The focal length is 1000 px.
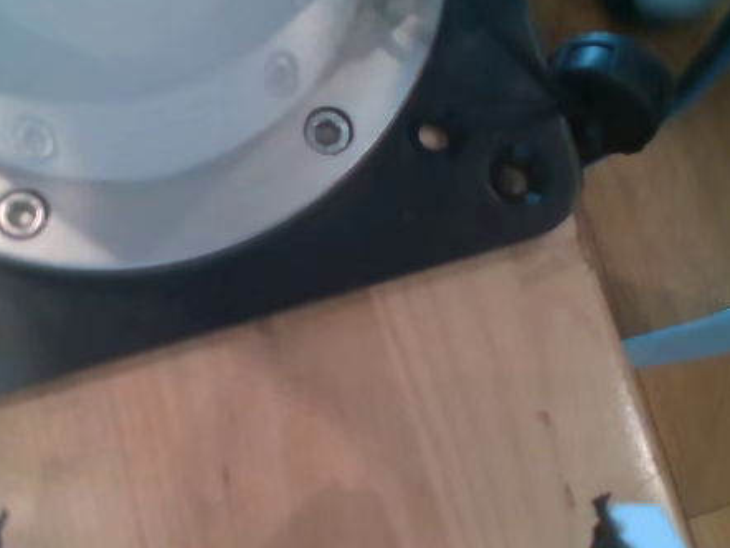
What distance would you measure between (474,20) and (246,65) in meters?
0.08

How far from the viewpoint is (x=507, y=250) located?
0.639 ft

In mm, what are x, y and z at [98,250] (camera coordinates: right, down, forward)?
(-43, -4, 162)

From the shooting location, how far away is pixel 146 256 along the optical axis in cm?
16.3

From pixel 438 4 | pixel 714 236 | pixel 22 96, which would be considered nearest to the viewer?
pixel 22 96

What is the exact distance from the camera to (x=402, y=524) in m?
0.19

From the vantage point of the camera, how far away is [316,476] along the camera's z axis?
0.18 metres

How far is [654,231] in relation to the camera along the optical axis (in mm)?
1088

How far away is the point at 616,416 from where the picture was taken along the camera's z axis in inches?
7.62

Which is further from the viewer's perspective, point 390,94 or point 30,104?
point 390,94

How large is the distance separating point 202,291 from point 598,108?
8.4cm

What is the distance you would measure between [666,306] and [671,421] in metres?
0.12

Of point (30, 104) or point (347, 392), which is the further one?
point (347, 392)

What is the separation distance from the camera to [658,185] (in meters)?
1.09

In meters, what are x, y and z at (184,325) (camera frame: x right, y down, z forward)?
(-0.033, 0.009, 0.182)

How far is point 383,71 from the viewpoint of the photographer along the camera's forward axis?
170 millimetres

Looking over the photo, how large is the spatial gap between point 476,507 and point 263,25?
0.376 ft

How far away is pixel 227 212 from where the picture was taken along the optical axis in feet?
0.54

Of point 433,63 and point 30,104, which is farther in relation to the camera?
point 433,63

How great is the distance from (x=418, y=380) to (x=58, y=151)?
89 mm

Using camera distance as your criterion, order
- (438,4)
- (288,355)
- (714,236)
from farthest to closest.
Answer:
(714,236) > (288,355) > (438,4)

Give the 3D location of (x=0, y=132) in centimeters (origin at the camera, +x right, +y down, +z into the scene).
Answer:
(-4.3, -1.7, 11.7)

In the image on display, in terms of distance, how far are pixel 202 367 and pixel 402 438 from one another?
0.04 meters
